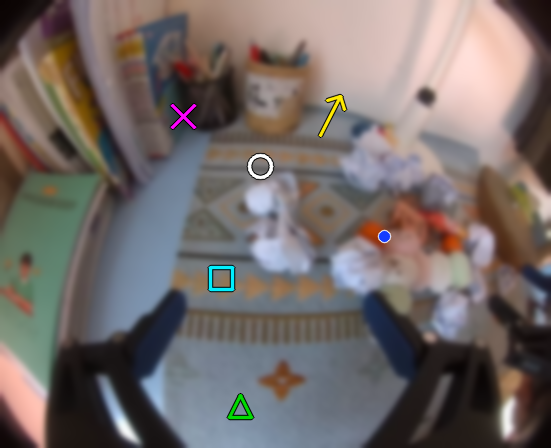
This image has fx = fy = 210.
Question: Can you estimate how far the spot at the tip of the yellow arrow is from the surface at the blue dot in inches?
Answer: 11.4 inches

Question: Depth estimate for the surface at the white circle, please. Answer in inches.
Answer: 11.2 inches

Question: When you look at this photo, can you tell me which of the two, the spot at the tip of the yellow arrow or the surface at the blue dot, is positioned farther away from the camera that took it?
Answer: the spot at the tip of the yellow arrow

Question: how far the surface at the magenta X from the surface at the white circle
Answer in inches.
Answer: 7.3 inches

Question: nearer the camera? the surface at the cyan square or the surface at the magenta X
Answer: the surface at the cyan square

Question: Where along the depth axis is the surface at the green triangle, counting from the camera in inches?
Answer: 5.8 inches

